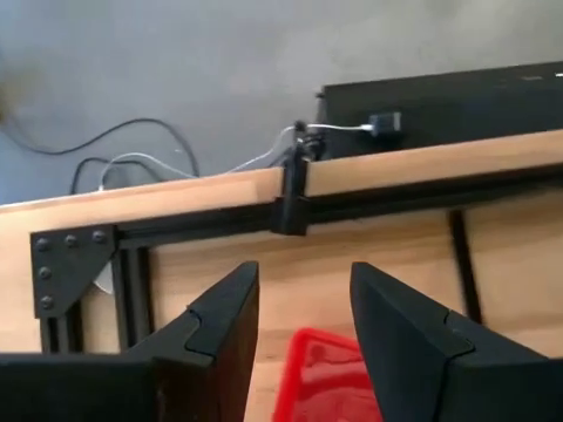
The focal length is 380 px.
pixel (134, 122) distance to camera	1152 mm
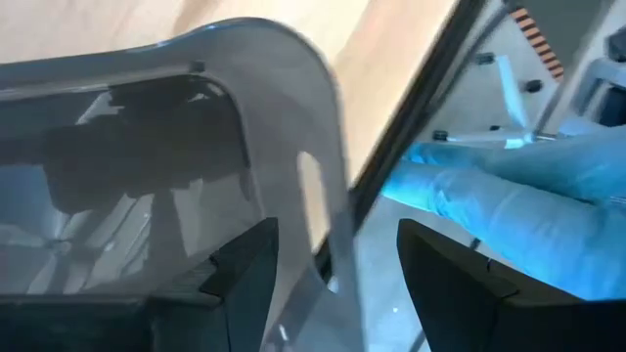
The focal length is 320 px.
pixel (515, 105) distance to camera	1344 mm
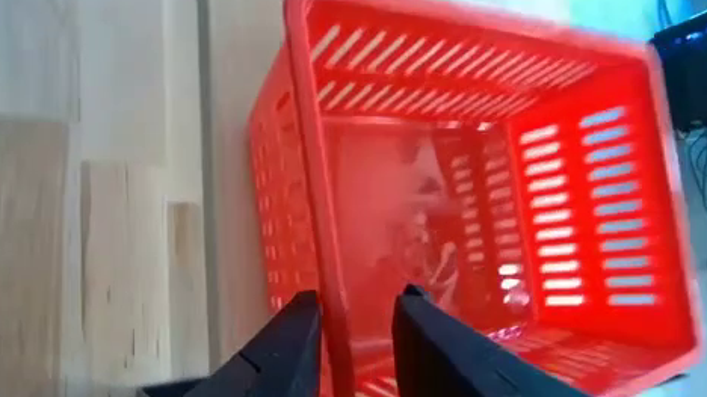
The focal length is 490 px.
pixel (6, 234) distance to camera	233 mm
